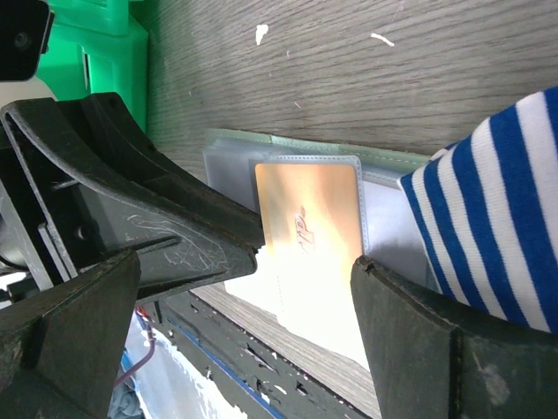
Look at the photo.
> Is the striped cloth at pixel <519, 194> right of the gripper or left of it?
Right.
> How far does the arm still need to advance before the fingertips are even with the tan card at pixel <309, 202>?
About 2.5 centimeters.
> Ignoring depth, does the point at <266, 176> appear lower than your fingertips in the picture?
Nope.
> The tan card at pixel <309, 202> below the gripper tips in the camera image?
Nope.
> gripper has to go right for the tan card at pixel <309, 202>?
Yep.
